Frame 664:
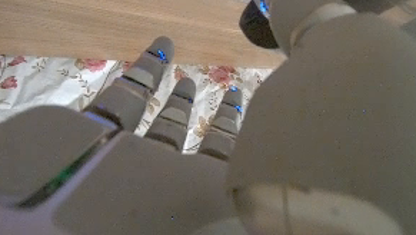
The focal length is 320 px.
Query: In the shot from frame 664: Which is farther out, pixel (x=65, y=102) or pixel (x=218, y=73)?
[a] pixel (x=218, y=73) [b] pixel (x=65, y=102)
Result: a
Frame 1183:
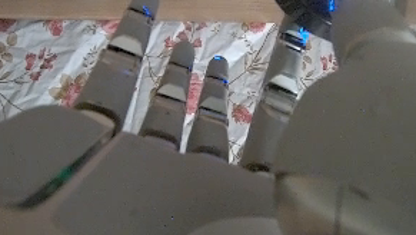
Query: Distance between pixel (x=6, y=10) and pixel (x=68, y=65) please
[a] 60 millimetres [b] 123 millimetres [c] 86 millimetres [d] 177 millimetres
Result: b
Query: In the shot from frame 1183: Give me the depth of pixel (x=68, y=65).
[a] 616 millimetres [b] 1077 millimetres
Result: a
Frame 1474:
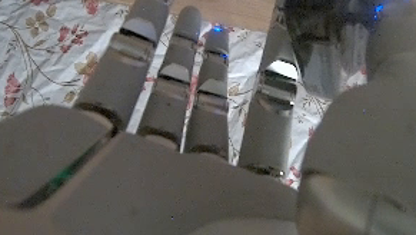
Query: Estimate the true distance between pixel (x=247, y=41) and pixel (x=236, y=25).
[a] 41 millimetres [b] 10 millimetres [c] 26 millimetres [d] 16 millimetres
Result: a
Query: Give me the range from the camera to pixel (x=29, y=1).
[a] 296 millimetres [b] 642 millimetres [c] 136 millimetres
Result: b
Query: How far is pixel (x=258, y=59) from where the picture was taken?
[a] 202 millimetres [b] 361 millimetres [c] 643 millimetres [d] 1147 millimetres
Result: c
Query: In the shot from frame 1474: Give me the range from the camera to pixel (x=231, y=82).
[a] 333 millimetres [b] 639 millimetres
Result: b
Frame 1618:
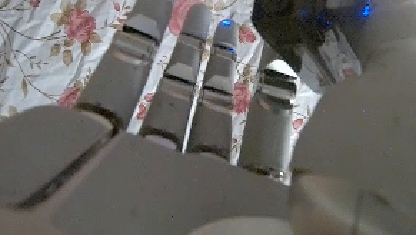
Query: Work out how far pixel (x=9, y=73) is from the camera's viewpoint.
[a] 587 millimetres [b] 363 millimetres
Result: a
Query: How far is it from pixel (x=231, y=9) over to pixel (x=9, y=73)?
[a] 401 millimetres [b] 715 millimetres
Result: a
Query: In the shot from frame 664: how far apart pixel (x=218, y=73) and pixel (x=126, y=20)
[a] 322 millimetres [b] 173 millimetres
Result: a
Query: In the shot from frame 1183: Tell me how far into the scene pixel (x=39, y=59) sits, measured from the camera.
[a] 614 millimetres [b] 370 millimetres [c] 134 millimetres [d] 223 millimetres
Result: a
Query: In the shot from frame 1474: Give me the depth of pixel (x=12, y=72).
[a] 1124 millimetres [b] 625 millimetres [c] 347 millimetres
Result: b
